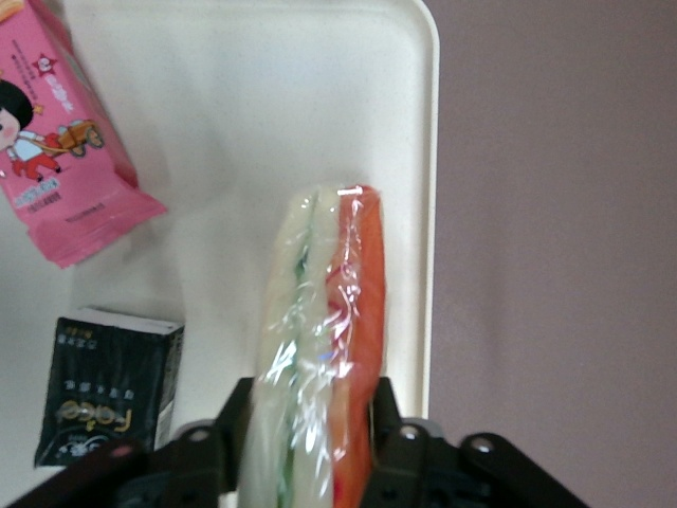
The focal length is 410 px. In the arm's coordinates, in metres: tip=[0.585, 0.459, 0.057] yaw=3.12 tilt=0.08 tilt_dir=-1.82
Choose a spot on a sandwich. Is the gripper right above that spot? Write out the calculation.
Sandwich: at (323, 340)
Going straight down, the gripper lands at: (317, 394)
Error right in the picture ≈ 0.004 m
Error up in the picture ≈ 0.022 m
Picture right, in the arm's axes = (cos(yaw), sin(yaw)) = (cos(3.12), sin(3.12)) = (-1.000, 0.022)
Picture up, in the arm's axes = (-sin(yaw), cos(yaw)) = (-0.022, -1.000)
Move = error right × picture right + error up × picture up = 0.004 × (-1.000, 0.022) + 0.022 × (-0.022, -1.000) = (-0.004, -0.022) m
New position = tip + move = (0.585, 0.459) + (-0.004, -0.022) = (0.581, 0.437) m
Distance to move = √((-0.004)² + (-0.022)²) = 0.022 m
Lined up (within 0.02 m)? 0.022 ≥ 0.02, so no
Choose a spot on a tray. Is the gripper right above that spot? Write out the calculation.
Tray: at (263, 115)
Going straight down, the gripper lands at: (317, 394)
Error right in the picture ≈ -0.028 m
Error up in the picture ≈ 0.122 m
Picture right, in the arm's axes = (cos(yaw), sin(yaw)) = (cos(3.12), sin(3.12)) = (-1.000, 0.022)
Picture up, in the arm's axes = (-sin(yaw), cos(yaw)) = (-0.022, -1.000)
Move = error right × picture right + error up × picture up = -0.028 × (-1.000, 0.022) + 0.122 × (-0.022, -1.000) = (0.025, -0.123) m
New position = tip + move = (0.585, 0.459) + (0.025, -0.123) = (0.610, 0.336) m
Distance to move = √(0.025² + (-0.123)²) = 0.126 m
Lined up (within 0.02 m)? 0.126 ≥ 0.02, so no
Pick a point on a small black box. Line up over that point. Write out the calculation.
Small black box: at (105, 387)
Going straight down, the gripper lands at: (317, 394)
Error right in the picture ≈ -0.099 m
Error up in the picture ≈ -0.008 m
Picture right, in the arm's axes = (cos(yaw), sin(yaw)) = (cos(3.12), sin(3.12)) = (-1.000, 0.022)
Picture up, in the arm's axes = (-sin(yaw), cos(yaw)) = (-0.022, -1.000)
Move = error right × picture right + error up × picture up = -0.099 × (-1.000, 0.022) + (-0.008) × (-0.022, -1.000) = (0.099, 0.006) m
New position = tip + move = (0.585, 0.459) + (0.099, 0.006) = (0.684, 0.465) m
Distance to move = √(0.099² + 0.006²) = 0.099 m
Already lined up (within 0.02 m)? 0.099 ≥ 0.02, so no
